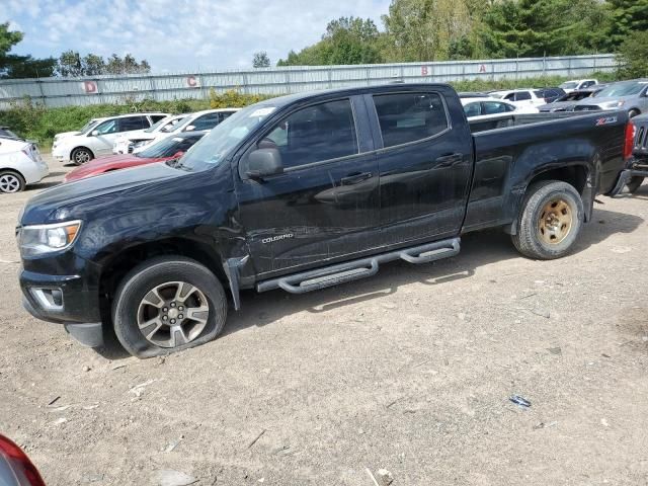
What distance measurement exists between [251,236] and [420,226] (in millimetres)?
1642

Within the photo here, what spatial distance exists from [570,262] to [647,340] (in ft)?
5.94

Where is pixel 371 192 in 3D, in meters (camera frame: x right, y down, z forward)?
(0.41, -0.44, 4.56)

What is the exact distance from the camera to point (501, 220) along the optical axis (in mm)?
5312

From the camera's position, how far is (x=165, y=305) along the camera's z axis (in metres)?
4.04

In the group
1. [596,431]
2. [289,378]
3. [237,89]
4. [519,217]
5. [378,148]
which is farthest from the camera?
[237,89]

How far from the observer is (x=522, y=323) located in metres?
4.21

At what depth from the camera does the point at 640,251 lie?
18.9ft

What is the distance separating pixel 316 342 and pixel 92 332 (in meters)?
1.68

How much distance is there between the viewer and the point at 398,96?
190 inches

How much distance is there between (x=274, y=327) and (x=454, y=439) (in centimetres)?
198

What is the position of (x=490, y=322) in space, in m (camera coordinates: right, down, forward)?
(1.36, 0.65, 4.27)

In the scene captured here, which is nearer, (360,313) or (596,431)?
(596,431)

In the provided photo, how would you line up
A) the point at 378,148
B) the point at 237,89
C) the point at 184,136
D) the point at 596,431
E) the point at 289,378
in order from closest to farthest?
the point at 596,431
the point at 289,378
the point at 378,148
the point at 184,136
the point at 237,89

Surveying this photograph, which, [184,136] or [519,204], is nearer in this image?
[519,204]

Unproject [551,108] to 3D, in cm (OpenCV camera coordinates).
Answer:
(767, -453, 1759)

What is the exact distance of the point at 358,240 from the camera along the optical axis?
465cm

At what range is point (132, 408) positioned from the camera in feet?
11.3

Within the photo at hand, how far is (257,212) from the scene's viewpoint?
4.20 m

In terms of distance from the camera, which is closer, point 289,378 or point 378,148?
point 289,378

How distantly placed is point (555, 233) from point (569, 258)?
1.07ft

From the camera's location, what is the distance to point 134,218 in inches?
151

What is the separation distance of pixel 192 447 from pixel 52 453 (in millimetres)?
825
